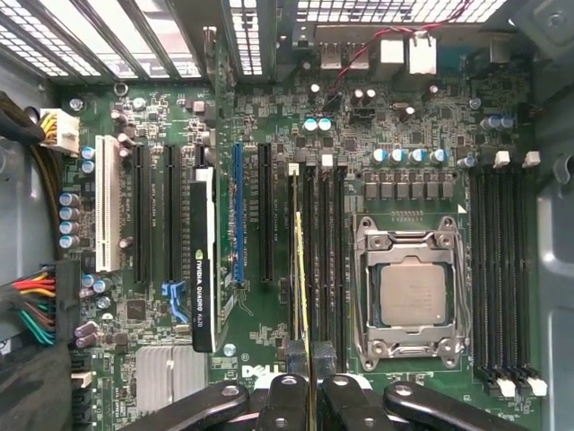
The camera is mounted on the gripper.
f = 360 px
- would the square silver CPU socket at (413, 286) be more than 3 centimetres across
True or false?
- True.
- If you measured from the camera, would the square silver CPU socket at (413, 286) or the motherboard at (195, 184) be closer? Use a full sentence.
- Of the motherboard at (195, 184) and the square silver CPU socket at (413, 286), the one nearer the lens is the motherboard.
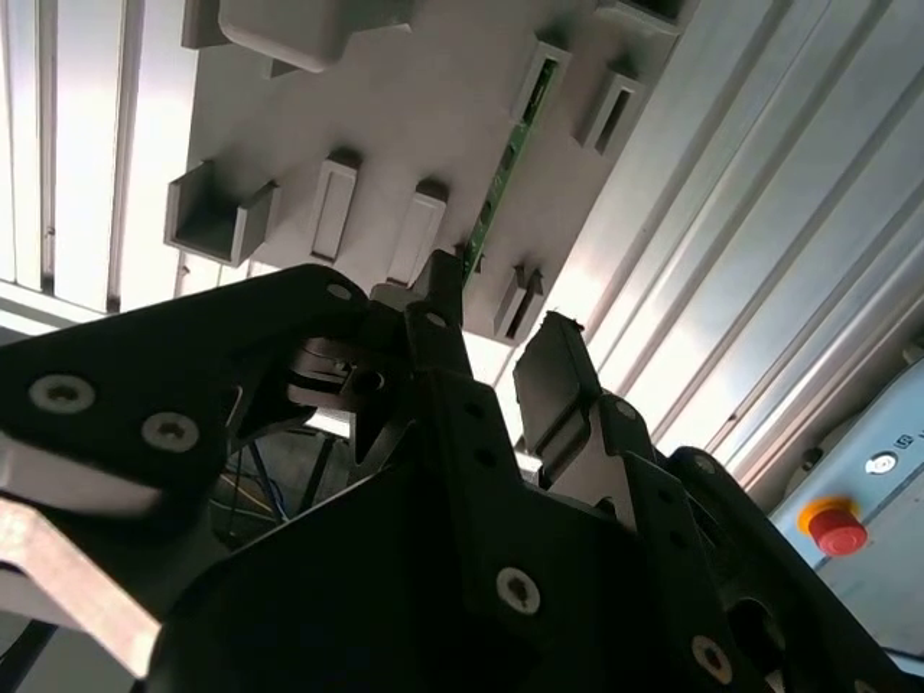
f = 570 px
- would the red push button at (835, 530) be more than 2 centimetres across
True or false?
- True.
